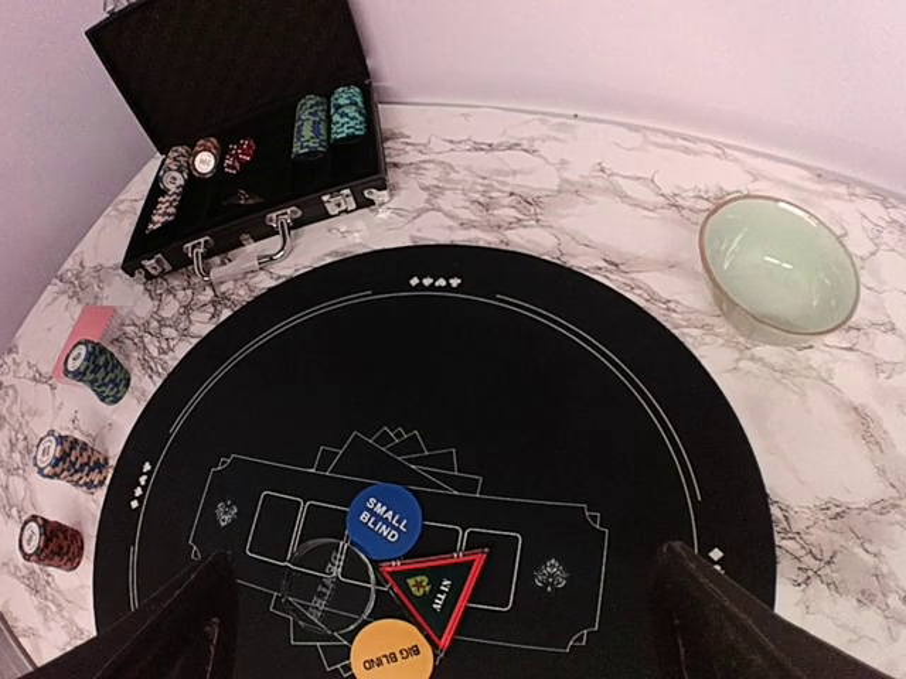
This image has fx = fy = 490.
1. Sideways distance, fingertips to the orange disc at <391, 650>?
left: 2.9 cm
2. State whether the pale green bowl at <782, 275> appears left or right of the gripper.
right
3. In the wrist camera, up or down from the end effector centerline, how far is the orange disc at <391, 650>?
down: 17.9 cm
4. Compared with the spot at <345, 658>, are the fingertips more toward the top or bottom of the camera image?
top
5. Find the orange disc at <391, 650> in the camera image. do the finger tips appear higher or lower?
higher
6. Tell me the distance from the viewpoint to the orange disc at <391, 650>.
24.0 cm
